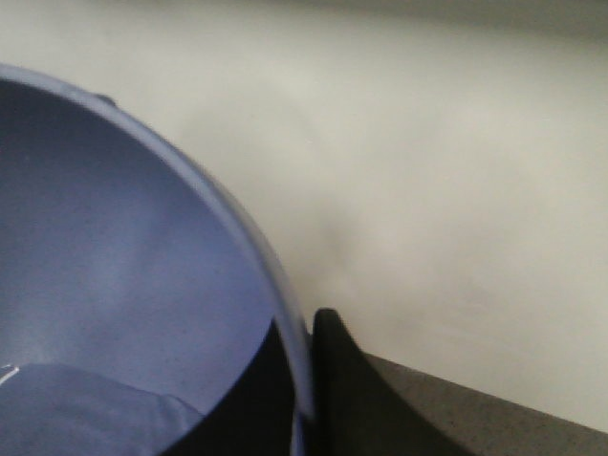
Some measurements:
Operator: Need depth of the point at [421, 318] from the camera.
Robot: 37.2 centimeters
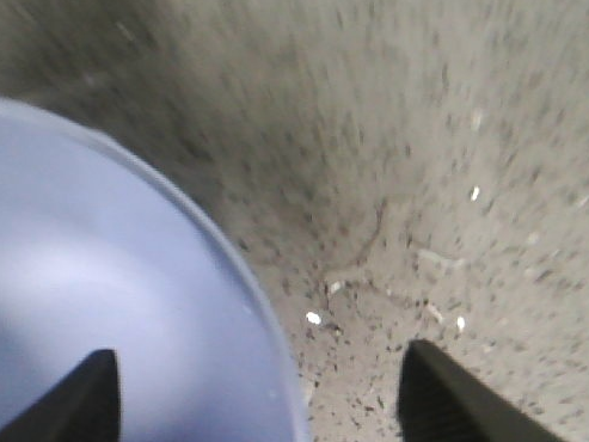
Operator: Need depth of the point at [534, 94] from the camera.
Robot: 17.7 centimeters
